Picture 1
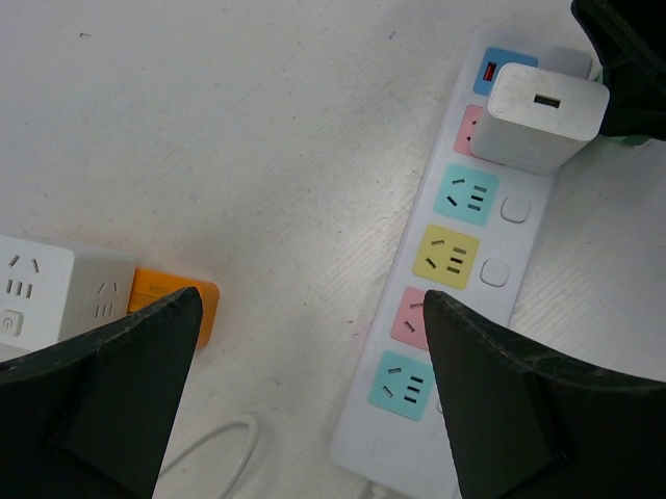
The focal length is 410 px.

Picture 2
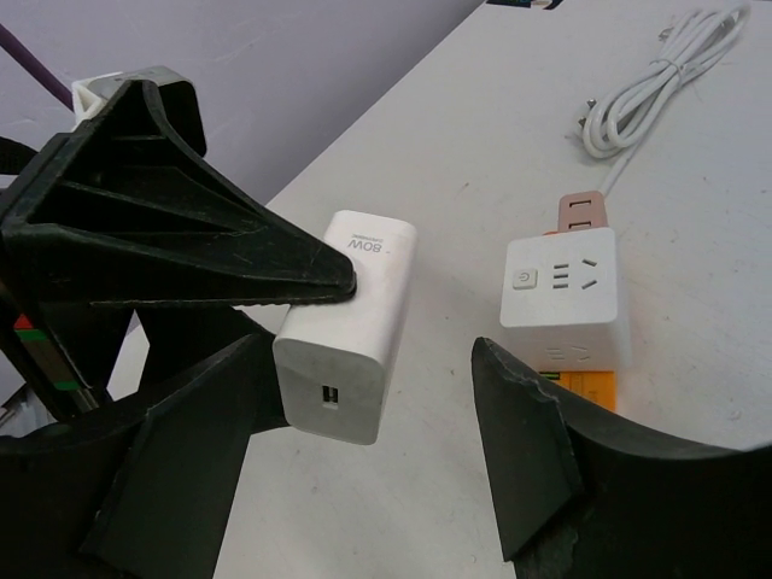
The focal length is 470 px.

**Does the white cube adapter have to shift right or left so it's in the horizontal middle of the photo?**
left

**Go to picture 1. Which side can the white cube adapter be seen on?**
left

